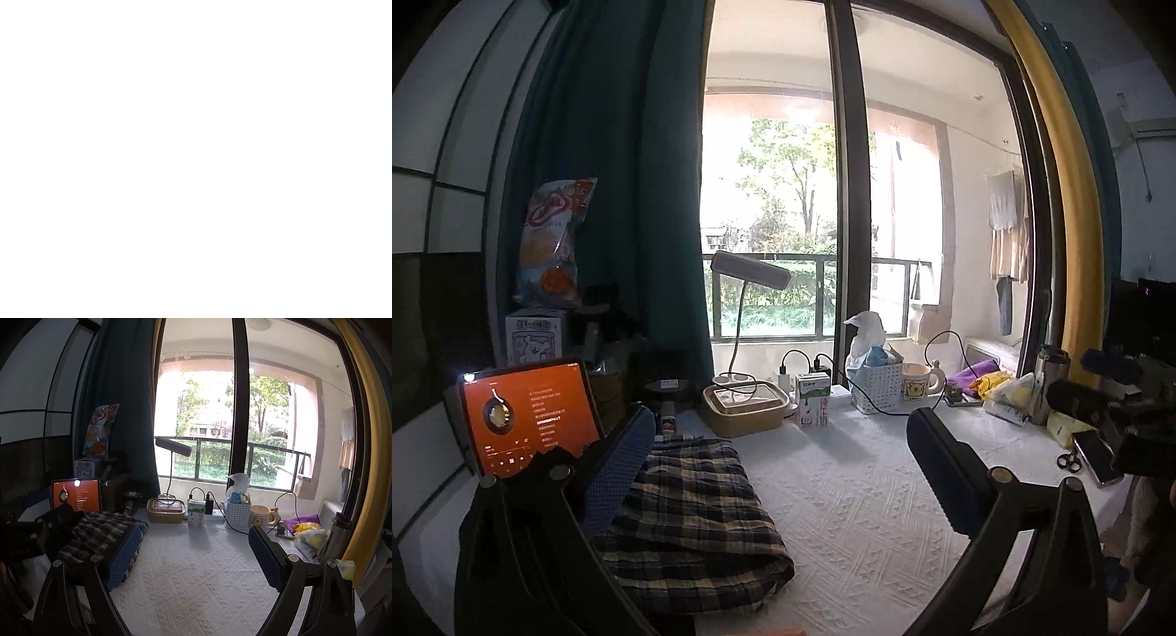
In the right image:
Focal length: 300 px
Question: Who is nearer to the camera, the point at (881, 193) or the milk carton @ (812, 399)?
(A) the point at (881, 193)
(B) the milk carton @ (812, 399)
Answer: (B)

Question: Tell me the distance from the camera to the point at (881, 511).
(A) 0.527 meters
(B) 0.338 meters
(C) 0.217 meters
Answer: (B)

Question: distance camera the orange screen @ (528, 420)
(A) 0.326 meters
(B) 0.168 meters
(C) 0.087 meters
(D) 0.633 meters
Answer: (A)

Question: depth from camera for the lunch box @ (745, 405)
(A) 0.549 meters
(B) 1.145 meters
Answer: (A)

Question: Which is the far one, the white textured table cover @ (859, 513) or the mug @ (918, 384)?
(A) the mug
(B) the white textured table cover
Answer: (A)

